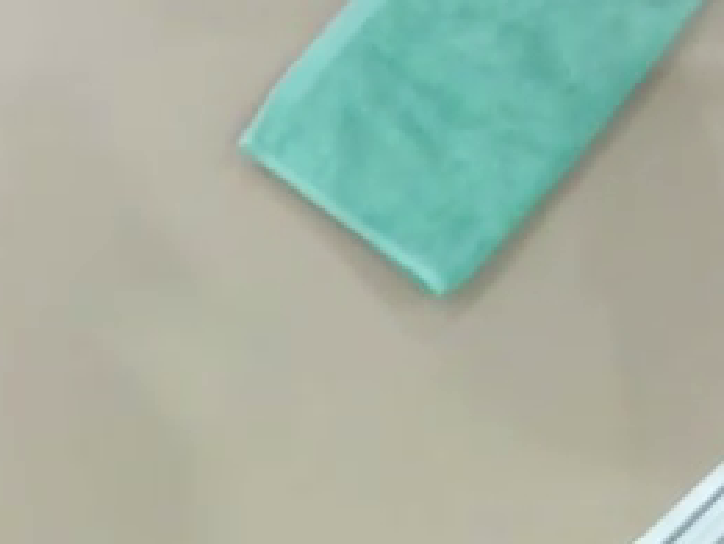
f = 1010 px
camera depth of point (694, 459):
61.6 cm
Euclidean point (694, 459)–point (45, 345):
42.1 cm
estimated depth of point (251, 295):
62.7 cm
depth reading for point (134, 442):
60.3 cm
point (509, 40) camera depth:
66.2 cm
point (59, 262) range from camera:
62.6 cm
